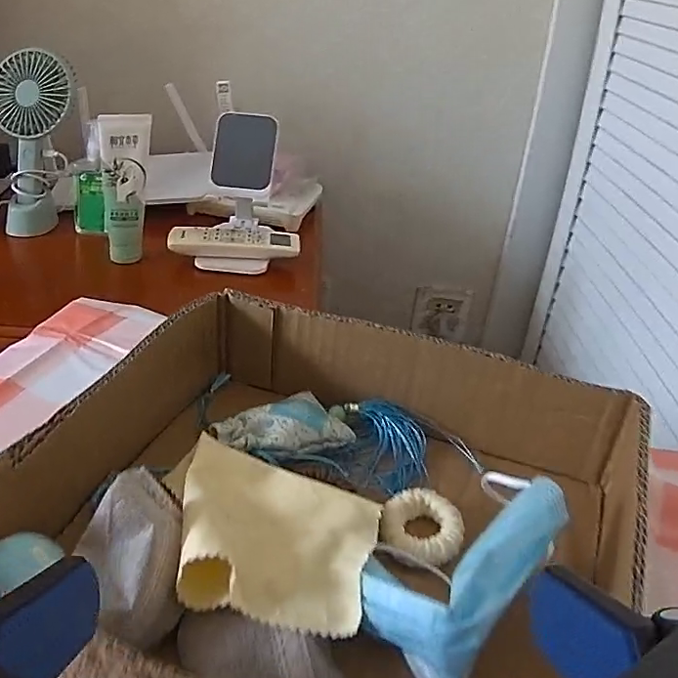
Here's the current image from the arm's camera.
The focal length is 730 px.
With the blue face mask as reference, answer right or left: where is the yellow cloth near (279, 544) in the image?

Left

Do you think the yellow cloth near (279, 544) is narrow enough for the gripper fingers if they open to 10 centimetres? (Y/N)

Y

